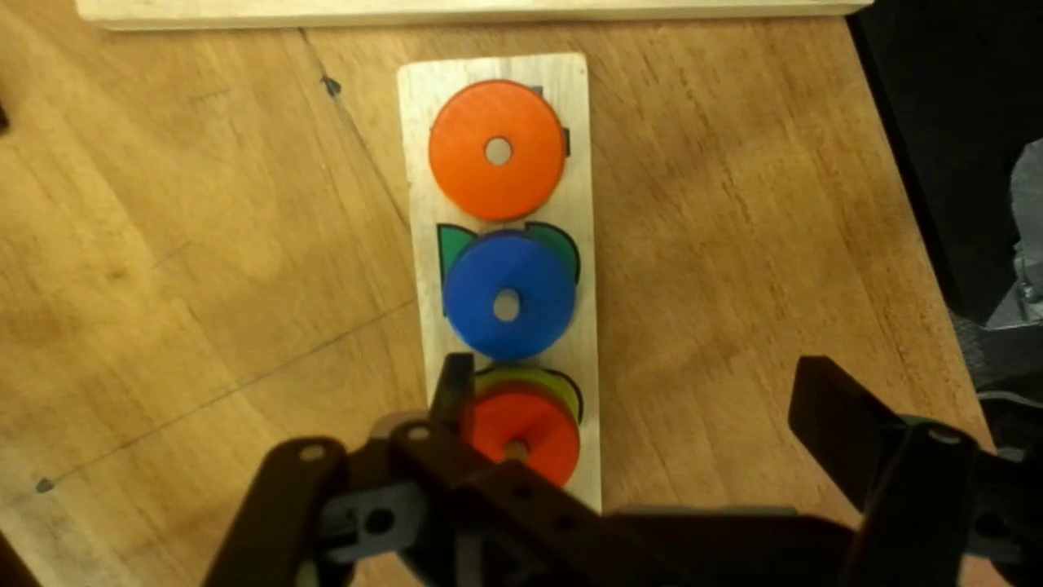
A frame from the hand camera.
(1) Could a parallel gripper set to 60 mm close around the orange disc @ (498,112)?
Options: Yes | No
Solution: Yes
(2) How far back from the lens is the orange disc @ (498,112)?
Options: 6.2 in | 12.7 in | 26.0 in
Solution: 6.2 in
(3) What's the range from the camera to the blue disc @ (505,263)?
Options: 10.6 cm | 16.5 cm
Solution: 16.5 cm
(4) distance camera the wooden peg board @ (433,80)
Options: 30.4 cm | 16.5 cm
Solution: 16.5 cm
